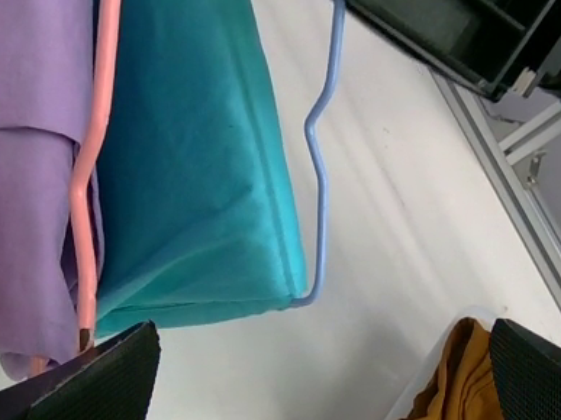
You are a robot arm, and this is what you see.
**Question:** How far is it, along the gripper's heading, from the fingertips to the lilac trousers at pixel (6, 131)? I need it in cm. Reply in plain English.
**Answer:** Looking down the gripper's axis, the fingertips are behind the lilac trousers at pixel (6, 131) by 6.5 cm.

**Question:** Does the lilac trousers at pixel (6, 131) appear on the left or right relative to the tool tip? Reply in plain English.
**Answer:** With respect to the fingers, the lilac trousers at pixel (6, 131) is located on the left.

